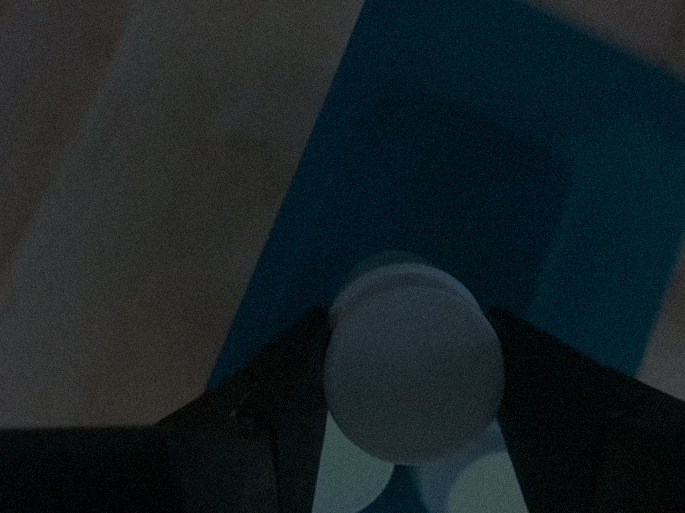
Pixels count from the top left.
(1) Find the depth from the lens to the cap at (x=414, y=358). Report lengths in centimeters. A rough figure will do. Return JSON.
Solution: {"answer_cm": 8}
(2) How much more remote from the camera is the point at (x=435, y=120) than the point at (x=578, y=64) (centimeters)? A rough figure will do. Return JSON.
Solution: {"answer_cm": 4}
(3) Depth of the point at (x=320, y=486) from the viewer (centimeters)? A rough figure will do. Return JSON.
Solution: {"answer_cm": 12}
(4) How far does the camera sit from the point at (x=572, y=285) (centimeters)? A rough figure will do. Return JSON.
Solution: {"answer_cm": 20}
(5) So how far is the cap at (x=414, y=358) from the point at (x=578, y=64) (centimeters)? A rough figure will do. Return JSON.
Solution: {"answer_cm": 14}
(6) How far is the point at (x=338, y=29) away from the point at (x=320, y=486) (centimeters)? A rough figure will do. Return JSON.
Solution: {"answer_cm": 18}
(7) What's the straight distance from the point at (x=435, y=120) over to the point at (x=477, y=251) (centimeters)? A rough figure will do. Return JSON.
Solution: {"answer_cm": 6}
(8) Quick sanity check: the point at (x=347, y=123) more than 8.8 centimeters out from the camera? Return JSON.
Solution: {"answer": true}
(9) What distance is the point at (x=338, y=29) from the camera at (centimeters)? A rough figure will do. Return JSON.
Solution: {"answer_cm": 20}
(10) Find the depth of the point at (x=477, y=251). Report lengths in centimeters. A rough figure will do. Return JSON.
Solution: {"answer_cm": 21}
